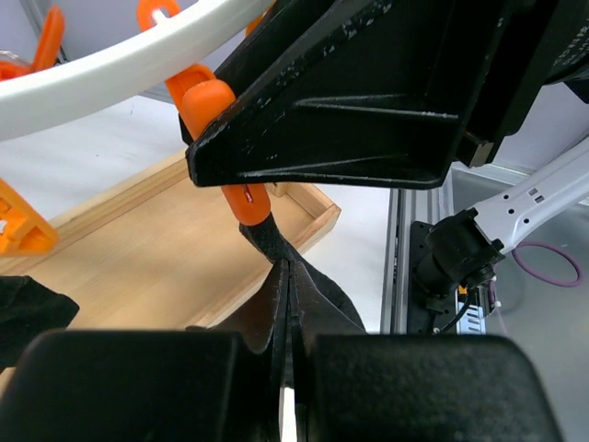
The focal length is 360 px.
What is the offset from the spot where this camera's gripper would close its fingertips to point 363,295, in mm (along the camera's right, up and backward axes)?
(100, -84, -375)

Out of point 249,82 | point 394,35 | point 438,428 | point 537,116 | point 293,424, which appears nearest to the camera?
point 438,428

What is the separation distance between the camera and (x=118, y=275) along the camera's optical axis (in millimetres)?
475

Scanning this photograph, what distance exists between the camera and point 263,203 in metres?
0.132

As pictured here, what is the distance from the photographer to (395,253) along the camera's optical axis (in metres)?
0.572

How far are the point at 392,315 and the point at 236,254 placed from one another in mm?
242

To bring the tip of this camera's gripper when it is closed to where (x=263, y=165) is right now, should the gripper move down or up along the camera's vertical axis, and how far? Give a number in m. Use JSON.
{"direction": "up", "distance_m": 0.037}

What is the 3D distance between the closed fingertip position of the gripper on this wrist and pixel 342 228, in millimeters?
440

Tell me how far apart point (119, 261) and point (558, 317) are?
665mm

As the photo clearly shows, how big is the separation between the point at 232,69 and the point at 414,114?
6.1 centimetres

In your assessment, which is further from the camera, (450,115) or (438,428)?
(450,115)

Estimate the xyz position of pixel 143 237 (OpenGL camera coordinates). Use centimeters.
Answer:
(-21.8, -1.8, -51.1)

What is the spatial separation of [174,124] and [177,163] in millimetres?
140

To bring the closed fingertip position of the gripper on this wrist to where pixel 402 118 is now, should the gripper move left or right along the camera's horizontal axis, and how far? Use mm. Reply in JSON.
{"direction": "right", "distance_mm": 34}

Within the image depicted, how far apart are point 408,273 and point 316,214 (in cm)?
16.8

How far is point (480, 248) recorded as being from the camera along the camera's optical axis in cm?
41.7

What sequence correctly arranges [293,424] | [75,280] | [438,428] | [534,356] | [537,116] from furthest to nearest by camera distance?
[537,116], [534,356], [75,280], [293,424], [438,428]

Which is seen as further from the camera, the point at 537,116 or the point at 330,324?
the point at 537,116

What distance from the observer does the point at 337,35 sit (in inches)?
3.53

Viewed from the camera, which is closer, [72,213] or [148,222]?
[72,213]

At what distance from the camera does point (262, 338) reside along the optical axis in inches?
2.80

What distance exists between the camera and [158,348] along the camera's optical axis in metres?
0.033

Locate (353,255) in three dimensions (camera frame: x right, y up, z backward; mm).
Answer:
(90, -48, -558)

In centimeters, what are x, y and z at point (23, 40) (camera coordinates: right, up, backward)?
(-49.9, 33.7, -65.1)

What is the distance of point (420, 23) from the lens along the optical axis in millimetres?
95

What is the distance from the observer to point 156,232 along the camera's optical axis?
51.9cm

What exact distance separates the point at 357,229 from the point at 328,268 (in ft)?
0.297
